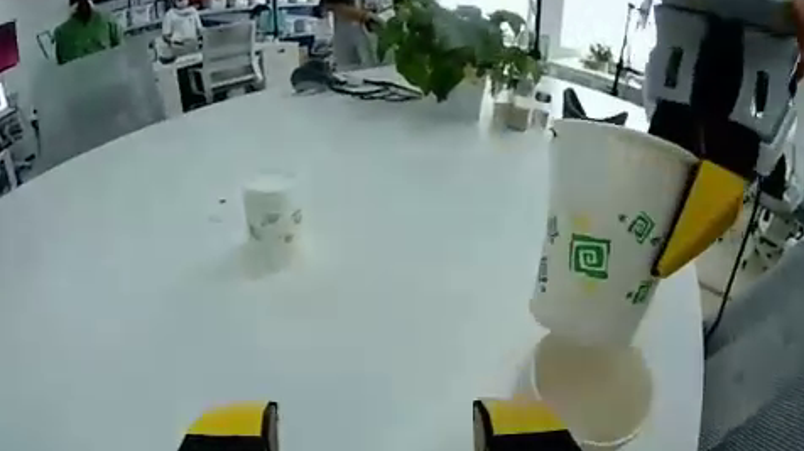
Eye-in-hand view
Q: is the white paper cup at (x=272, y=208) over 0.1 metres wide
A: no
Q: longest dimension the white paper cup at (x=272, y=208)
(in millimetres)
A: 91 millimetres
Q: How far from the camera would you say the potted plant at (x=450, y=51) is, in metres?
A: 0.669 metres
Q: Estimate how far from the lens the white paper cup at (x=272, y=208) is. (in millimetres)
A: 327 millimetres
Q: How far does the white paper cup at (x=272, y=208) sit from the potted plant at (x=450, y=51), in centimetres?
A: 56.1 centimetres
